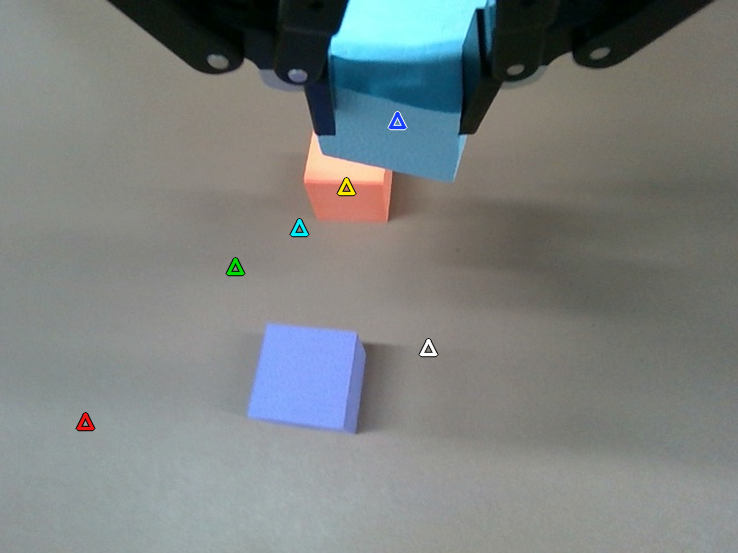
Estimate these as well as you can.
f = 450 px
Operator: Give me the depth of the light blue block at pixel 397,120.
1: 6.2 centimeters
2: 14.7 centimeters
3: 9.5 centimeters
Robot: 2
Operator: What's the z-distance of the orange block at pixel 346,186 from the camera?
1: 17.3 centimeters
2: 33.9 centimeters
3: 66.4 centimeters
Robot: 2
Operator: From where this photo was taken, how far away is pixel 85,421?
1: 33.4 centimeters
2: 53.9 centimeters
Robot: 1
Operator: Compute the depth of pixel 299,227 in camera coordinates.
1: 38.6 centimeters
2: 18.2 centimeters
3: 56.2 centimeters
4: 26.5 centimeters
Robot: 1
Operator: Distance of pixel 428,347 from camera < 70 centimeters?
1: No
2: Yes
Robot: 2
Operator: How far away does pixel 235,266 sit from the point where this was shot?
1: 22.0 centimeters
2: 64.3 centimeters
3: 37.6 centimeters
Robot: 3
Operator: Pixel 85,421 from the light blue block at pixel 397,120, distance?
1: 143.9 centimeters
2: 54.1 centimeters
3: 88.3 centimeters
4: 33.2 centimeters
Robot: 4
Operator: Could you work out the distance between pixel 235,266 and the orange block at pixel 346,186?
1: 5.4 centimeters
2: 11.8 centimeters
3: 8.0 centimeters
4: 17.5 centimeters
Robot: 2
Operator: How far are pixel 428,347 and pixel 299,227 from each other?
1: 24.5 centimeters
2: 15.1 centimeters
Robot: 2
